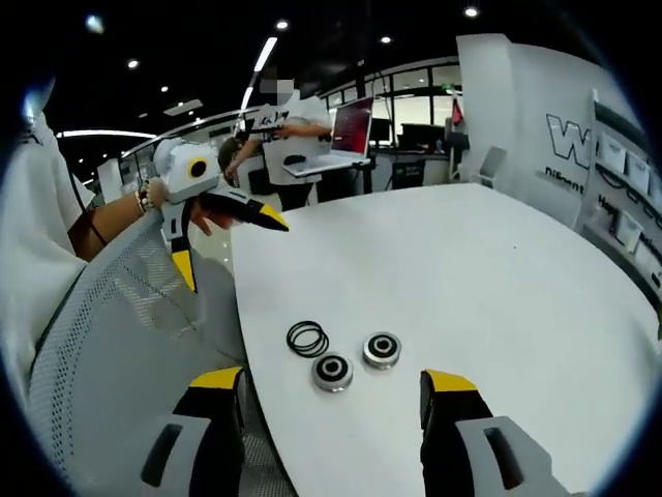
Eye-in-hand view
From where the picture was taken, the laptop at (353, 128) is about 27.6 inches away.
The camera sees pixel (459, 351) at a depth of 8.5 inches.
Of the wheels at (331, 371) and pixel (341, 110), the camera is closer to the wheels at (331, 371).
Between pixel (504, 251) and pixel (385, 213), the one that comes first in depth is pixel (504, 251).
